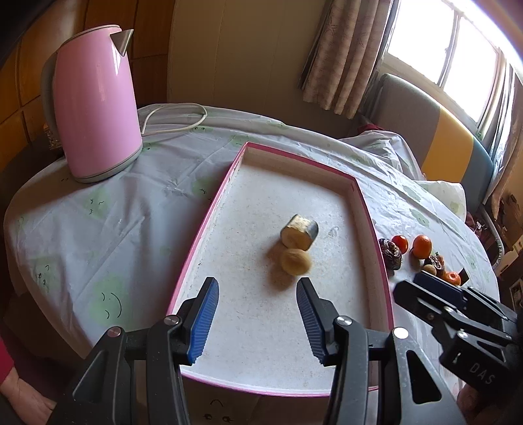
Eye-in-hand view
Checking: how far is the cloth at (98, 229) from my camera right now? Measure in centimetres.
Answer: 17.8 cm.
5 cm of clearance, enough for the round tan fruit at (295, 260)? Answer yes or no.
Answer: Yes.
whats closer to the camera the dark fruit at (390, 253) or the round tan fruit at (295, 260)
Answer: The round tan fruit.
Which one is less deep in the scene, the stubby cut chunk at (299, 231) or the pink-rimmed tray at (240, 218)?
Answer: The stubby cut chunk.
